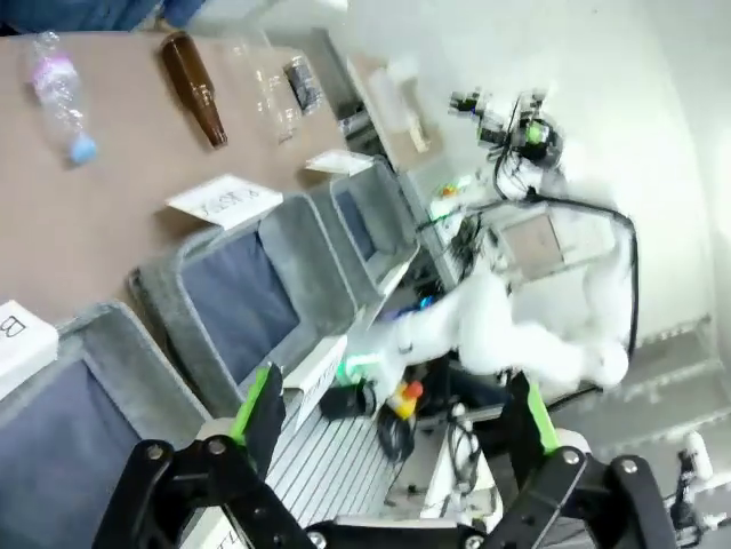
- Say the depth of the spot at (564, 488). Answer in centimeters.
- I'd say 8.6 centimeters.
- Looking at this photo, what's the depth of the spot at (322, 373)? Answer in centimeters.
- I'd say 54.8 centimeters.
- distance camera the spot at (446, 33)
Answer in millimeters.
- Roughly 2448 millimeters from the viewpoint.
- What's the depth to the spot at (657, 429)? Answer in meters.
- Close to 2.046 meters.
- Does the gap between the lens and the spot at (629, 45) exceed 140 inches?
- no
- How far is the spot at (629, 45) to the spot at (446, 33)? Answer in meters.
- It's about 1.262 meters.
